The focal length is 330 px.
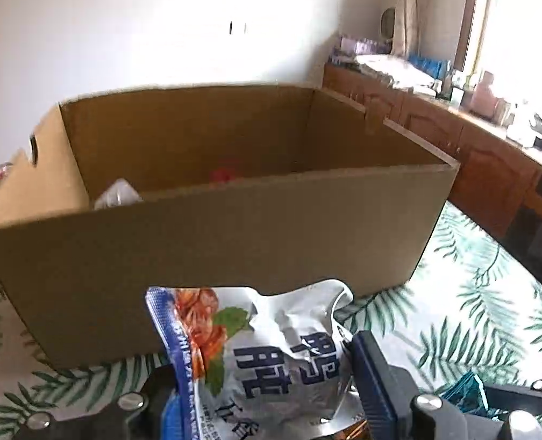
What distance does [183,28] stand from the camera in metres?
1.638

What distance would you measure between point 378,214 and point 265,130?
230 mm

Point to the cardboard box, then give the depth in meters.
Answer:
(222, 240), 0.169 meters

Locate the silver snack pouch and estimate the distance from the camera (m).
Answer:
[270,380], 0.097 m

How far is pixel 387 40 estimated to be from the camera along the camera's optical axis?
1.963 meters

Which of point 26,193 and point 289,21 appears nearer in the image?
point 26,193

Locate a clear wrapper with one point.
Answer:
(117,195)

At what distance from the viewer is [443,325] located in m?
0.249

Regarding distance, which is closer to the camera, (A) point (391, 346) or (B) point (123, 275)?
(B) point (123, 275)

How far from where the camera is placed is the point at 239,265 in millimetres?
185

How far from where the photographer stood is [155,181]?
0.378 meters

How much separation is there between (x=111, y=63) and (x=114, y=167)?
1.660 meters

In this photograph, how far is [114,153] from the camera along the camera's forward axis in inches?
13.38

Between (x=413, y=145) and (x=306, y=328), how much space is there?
211 mm

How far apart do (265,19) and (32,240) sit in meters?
2.088

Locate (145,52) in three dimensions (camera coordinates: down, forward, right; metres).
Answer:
(-0.976, 1.629, -0.717)

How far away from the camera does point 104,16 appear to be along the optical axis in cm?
140.0

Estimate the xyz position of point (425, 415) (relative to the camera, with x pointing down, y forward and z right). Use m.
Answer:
(0.048, 0.065, 0.038)

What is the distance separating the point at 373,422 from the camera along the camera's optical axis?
76 millimetres

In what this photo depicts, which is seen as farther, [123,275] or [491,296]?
[491,296]
